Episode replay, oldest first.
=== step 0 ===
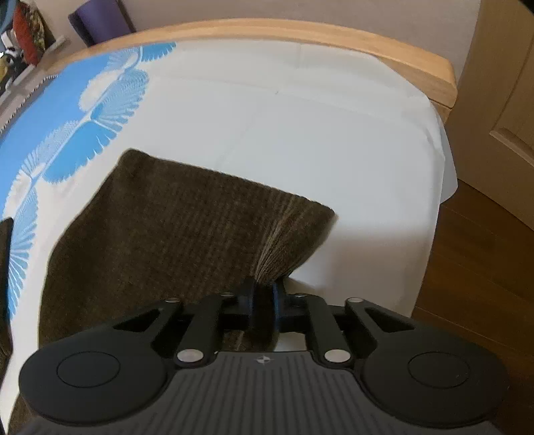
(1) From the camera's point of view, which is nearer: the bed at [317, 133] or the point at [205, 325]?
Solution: The point at [205, 325]
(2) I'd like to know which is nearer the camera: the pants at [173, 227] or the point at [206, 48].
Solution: The pants at [173, 227]
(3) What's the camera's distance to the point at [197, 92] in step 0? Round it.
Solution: 11 inches
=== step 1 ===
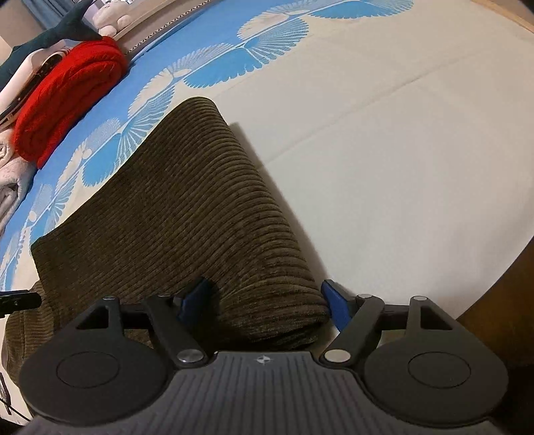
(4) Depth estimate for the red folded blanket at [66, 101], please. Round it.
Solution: 25 inches
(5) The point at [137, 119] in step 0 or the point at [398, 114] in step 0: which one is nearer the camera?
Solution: The point at [398, 114] in step 0
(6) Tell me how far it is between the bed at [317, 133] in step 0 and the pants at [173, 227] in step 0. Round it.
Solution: 6 inches
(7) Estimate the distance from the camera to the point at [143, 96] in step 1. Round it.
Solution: 20 inches
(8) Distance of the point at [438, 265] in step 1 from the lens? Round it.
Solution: 6 inches
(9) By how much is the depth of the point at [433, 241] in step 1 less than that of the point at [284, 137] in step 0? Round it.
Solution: 2 inches
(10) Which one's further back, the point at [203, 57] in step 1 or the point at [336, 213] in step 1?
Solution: The point at [203, 57] in step 1
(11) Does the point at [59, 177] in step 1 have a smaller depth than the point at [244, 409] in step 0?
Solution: Nope
